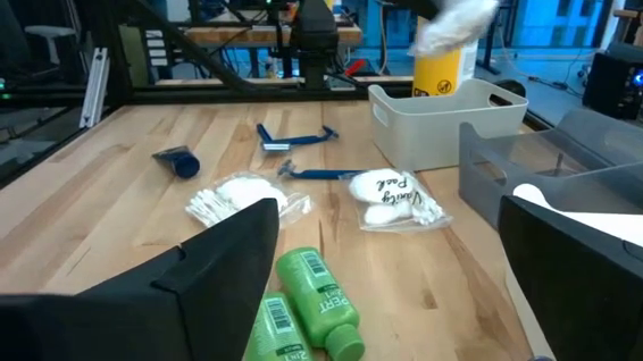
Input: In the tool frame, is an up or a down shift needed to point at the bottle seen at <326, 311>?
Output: down
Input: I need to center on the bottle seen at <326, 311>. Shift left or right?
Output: left
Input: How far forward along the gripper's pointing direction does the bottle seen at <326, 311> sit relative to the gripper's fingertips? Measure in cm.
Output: about 10 centimetres
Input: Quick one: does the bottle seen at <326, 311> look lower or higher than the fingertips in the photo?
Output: lower
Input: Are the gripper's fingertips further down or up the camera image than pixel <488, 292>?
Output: up
